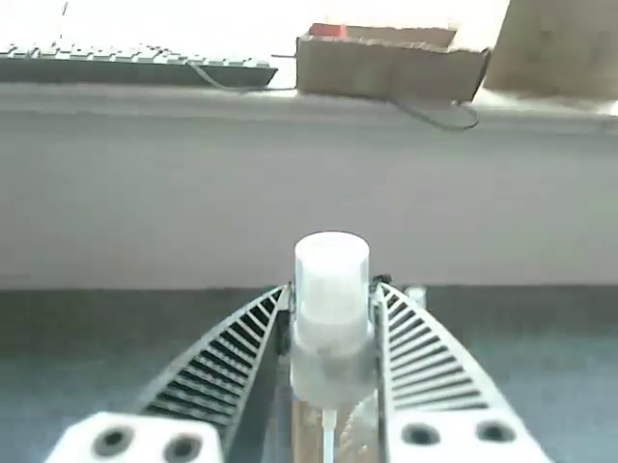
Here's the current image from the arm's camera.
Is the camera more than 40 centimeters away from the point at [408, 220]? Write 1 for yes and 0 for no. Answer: 1
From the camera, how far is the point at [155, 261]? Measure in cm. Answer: 55.7 centimeters
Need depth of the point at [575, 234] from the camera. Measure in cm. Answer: 62.1 centimeters
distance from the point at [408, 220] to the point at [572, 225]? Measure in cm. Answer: 23.8 centimeters
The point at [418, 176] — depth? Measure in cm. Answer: 54.4 centimeters
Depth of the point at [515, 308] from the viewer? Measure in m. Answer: 0.636 meters
